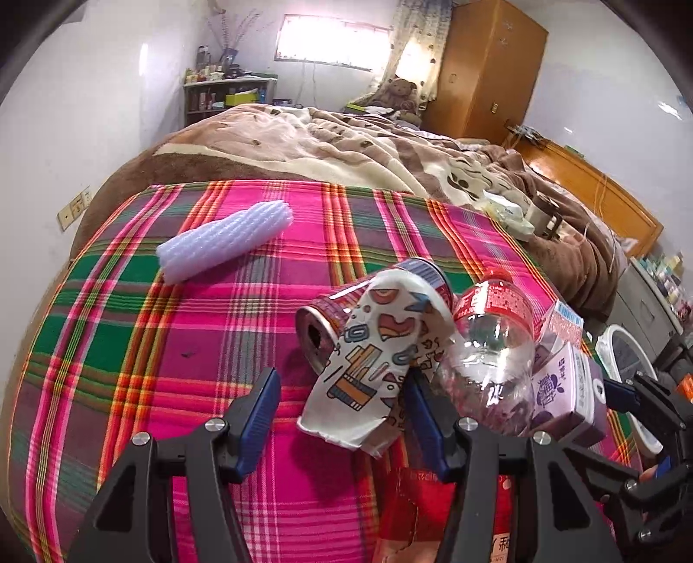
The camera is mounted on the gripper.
How distant is pixel (335,332) from the brown blanket near (347,147)?
(a) 70 cm
(b) 40 cm
-> (a) 70 cm
How far away from the viewer does pixel (335,332) sit?
(a) 12 cm
(b) 18 cm
-> (a) 12 cm
How far off is the red can near (334,321) from whoever took this picture?
(a) 4 cm
(b) 21 cm
(c) 7 cm
(d) 12 cm
-> (d) 12 cm
Please report the distance between the lens and the crushed patterned paper cup near (368,368).
(a) 10 cm
(b) 21 cm
-> (a) 10 cm
At what distance from the camera does the brown blanket near (347,147) appear?
(a) 65 cm
(b) 120 cm
-> (a) 65 cm
Can you estimate how far the crushed patterned paper cup near (368,368) is from the plaid cloth near (130,347)?
(a) 5 cm
(b) 15 cm
(c) 8 cm
-> (b) 15 cm
